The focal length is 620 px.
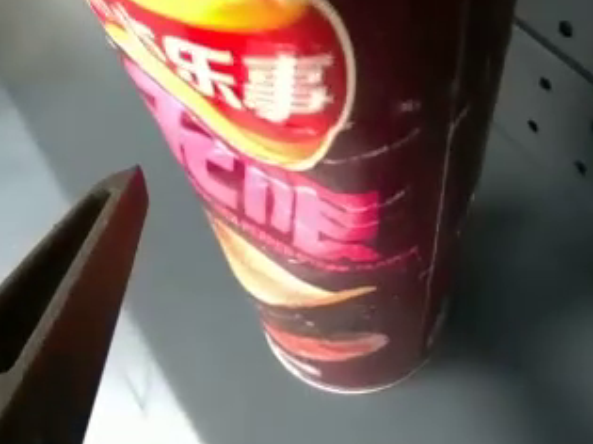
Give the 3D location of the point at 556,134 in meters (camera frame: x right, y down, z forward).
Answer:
(0.097, -0.033, 0.223)

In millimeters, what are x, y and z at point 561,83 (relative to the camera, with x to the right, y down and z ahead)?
(90, -47, 202)

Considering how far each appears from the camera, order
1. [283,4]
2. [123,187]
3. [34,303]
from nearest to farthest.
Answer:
[283,4] < [34,303] < [123,187]

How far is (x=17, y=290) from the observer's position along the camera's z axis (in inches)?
3.56

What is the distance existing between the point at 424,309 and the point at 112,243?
0.090 metres

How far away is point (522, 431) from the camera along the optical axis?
213 mm

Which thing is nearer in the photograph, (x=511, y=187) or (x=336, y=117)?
(x=336, y=117)

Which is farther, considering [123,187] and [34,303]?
[123,187]

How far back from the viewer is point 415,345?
184mm

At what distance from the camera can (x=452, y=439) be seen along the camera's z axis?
21.5cm

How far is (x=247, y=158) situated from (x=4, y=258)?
8.35 inches

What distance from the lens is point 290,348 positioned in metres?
0.195

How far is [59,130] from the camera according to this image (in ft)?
1.007

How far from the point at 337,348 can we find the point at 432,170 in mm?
84

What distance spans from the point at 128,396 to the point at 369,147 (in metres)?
0.179

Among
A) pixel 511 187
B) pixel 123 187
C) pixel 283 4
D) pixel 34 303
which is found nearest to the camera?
pixel 283 4

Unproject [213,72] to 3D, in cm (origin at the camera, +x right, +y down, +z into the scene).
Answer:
(-1.1, -1.9, 8.0)

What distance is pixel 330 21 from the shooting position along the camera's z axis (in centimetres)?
6.9

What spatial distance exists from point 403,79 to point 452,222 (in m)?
0.058

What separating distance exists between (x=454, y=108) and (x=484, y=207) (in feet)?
0.559

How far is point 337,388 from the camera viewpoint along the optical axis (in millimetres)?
214

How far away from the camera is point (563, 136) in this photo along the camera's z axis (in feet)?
0.720

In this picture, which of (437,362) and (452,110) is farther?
(437,362)
